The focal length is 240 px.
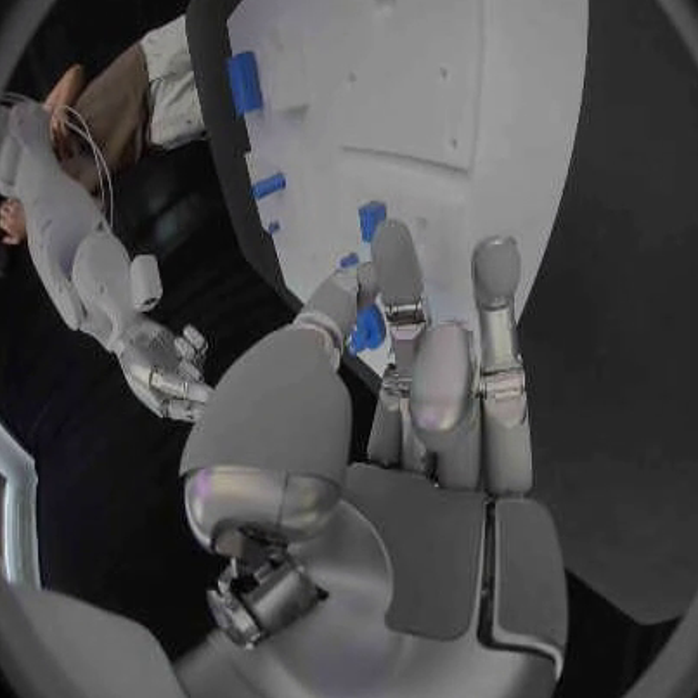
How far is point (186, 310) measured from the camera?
1265mm

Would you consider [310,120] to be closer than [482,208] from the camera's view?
No

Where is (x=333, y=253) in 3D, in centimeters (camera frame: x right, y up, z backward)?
(-1.7, 8.3, -25.2)

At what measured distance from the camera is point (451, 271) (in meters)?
0.139

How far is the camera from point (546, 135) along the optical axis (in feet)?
0.214

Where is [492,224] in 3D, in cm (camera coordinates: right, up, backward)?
(7.9, 5.5, -10.9)

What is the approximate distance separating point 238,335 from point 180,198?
693mm

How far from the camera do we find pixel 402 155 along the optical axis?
0.127 m

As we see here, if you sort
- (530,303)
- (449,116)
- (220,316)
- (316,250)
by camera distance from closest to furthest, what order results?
(449,116) < (530,303) < (316,250) < (220,316)

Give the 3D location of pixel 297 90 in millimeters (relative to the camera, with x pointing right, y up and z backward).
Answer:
(-45, 168, -147)

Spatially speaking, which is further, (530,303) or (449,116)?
(530,303)

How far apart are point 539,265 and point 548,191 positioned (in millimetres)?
34

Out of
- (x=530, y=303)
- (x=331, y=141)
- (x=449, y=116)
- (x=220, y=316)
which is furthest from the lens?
(x=220, y=316)

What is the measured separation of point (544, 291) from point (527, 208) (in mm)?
40

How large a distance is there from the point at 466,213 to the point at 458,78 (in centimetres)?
6.0

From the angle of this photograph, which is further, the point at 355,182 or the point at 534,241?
the point at 355,182

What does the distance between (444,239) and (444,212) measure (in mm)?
14

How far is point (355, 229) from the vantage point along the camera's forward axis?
199mm

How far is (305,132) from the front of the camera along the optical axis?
17.9 centimetres

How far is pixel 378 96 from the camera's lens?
0.110 meters

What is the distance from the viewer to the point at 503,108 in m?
0.073

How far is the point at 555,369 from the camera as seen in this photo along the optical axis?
4.70 inches

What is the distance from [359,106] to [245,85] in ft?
0.535
